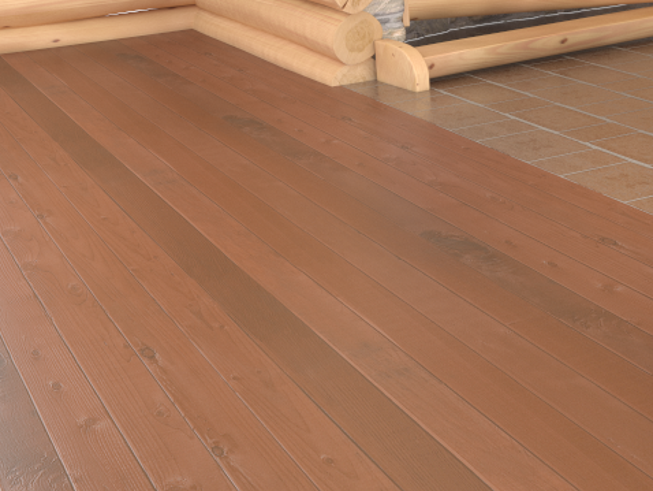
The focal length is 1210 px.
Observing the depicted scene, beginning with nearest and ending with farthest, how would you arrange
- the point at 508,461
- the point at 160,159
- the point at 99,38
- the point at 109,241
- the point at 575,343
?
the point at 508,461, the point at 575,343, the point at 109,241, the point at 160,159, the point at 99,38

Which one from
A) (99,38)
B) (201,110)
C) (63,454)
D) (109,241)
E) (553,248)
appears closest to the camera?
(63,454)

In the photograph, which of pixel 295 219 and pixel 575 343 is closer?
pixel 575 343

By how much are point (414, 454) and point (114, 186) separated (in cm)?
326

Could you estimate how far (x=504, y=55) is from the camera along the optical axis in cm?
812

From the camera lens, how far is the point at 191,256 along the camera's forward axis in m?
5.15

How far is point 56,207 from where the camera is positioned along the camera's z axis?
19.6ft

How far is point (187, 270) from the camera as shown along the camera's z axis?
16.4 ft

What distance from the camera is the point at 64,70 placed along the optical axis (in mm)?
9348

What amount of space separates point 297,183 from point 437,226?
40.3 inches

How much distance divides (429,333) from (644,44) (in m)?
5.20

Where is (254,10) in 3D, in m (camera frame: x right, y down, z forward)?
(-0.54, -1.78, 9.36)

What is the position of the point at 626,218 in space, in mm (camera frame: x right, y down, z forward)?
(1293, -119, 5159)

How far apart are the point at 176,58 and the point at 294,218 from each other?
4.30 metres

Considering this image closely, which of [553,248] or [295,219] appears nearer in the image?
[553,248]

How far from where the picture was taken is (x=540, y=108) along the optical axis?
711cm

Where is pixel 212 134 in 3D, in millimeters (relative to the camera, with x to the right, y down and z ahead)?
(-656, -638, 7117)

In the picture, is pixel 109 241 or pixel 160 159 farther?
pixel 160 159

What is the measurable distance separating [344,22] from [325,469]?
5.07 metres

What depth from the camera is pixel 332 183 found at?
19.7 feet

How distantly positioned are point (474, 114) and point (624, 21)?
2.05m

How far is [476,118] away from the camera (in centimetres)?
701

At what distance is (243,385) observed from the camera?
3.93 meters
